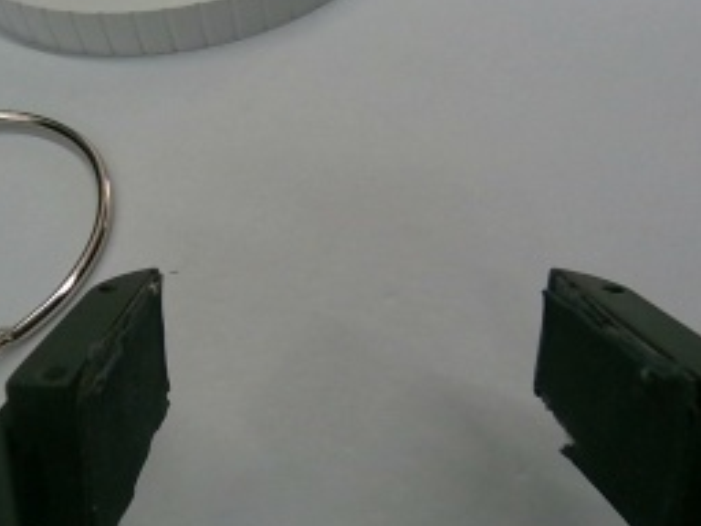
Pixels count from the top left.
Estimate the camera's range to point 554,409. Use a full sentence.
The distance from the camera to point 554,409 is 3.6 inches.
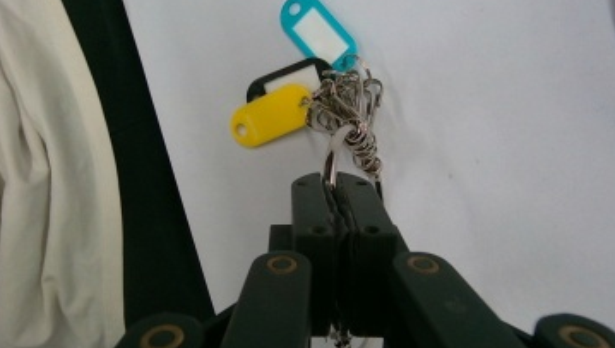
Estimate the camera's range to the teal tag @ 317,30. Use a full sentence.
The distance from the camera to the teal tag @ 317,30 is 7.3 inches.
